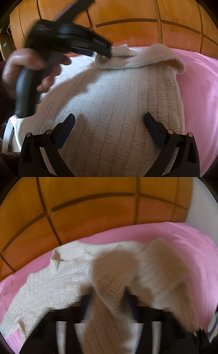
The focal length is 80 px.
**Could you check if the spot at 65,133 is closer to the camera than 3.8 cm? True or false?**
False

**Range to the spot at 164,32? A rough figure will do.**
30 cm

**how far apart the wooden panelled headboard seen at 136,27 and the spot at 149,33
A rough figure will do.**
8 cm

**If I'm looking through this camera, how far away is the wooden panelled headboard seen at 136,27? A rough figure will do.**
33 cm

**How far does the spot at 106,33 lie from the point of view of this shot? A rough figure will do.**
39 cm

